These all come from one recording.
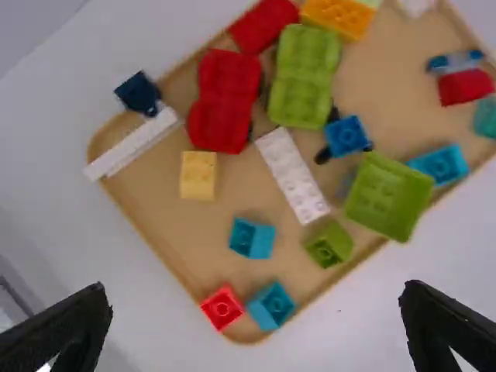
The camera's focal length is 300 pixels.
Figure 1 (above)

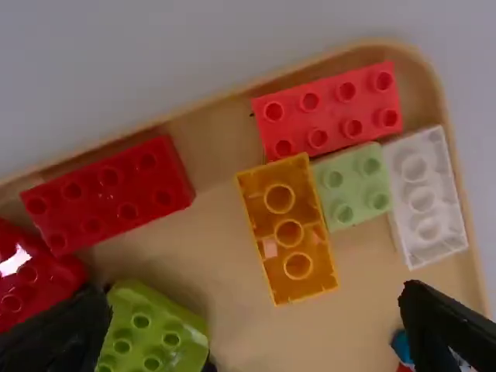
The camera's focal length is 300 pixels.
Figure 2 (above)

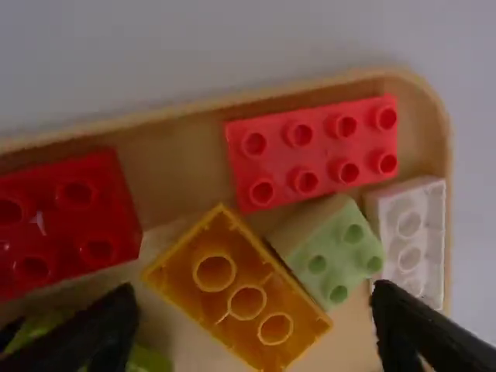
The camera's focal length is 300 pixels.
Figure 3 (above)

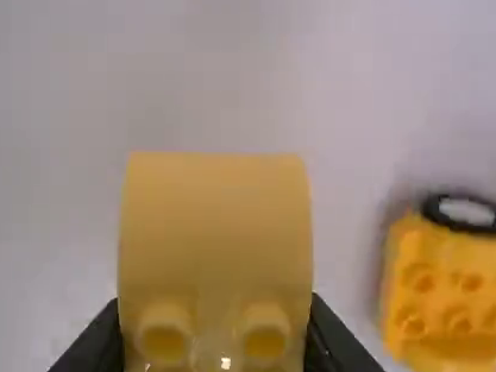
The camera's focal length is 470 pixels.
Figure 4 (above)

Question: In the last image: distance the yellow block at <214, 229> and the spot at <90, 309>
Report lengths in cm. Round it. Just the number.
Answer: 12

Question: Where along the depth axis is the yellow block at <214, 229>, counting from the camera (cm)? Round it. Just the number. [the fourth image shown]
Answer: 7

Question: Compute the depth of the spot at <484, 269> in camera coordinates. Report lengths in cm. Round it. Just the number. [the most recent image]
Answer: 15

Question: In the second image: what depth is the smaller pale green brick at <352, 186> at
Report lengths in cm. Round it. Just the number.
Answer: 13

